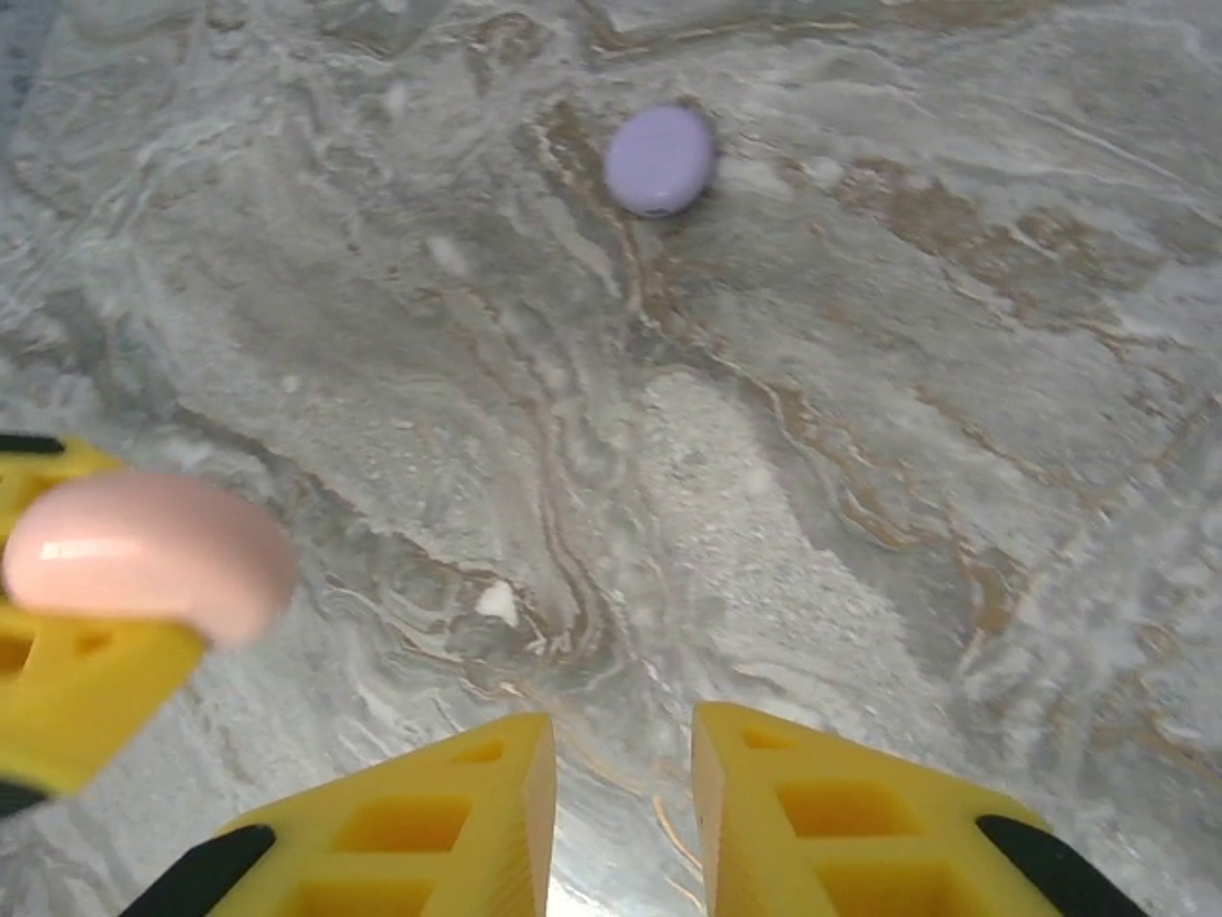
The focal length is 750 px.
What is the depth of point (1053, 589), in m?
0.256
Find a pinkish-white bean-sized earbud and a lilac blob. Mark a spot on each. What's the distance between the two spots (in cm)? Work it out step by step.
Pinkish-white bean-sized earbud: pixel (146, 545), depth ≈ 12.7 cm
Lilac blob: pixel (659, 157), depth ≈ 32.6 cm
Offset in the image plane ≈ 17.8 cm
Depth offset = 32.6 - 12.7 = 19.9 cm
Straight-line distance = √(offset in the image plane² + depth offset²) = √(17.8² + 19.9²) = 26.7 cm
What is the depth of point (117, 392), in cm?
46.1
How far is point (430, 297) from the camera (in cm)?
38.3
